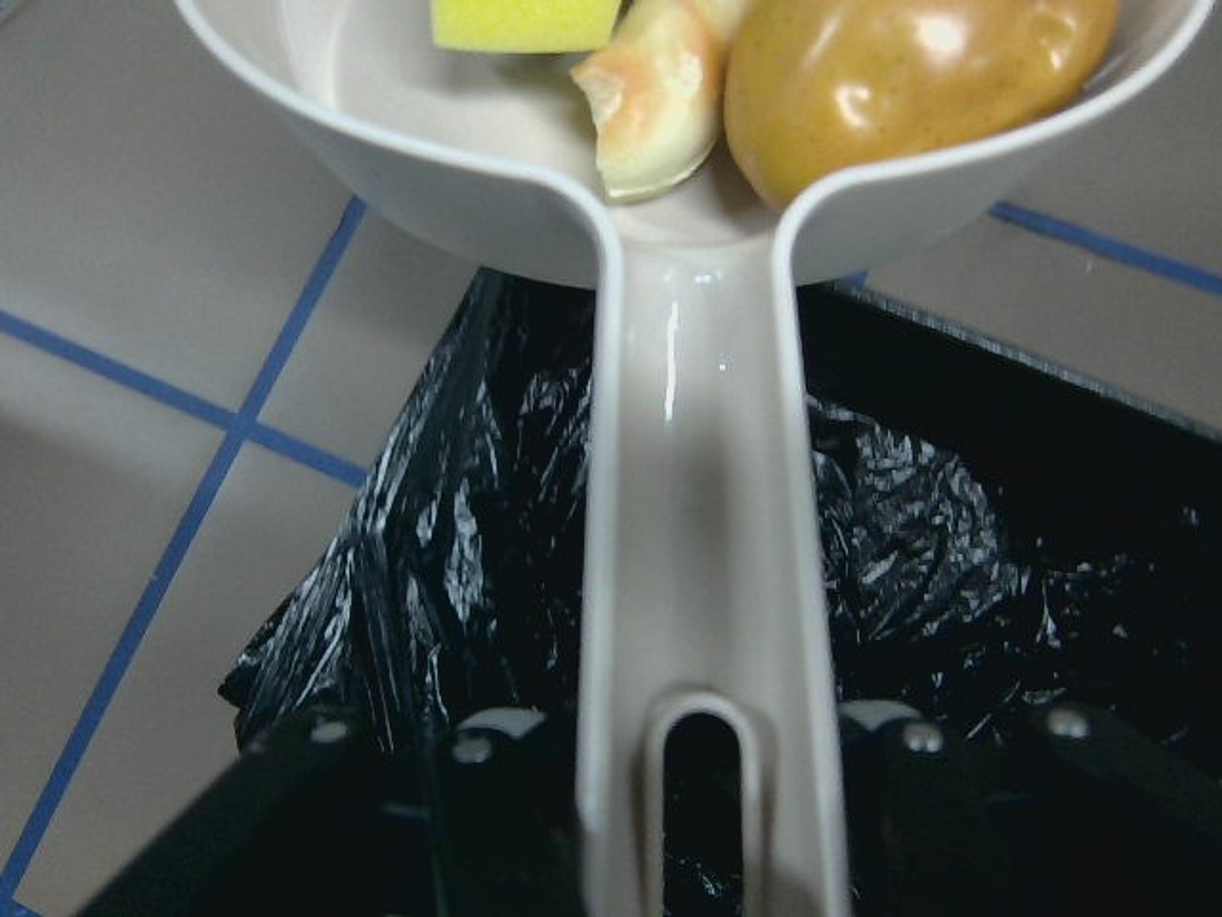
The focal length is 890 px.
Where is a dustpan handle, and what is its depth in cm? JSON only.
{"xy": [707, 621], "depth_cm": 13.6}
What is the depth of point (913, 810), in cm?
9.4
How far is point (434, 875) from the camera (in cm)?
8.8
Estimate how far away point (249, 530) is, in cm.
41.1
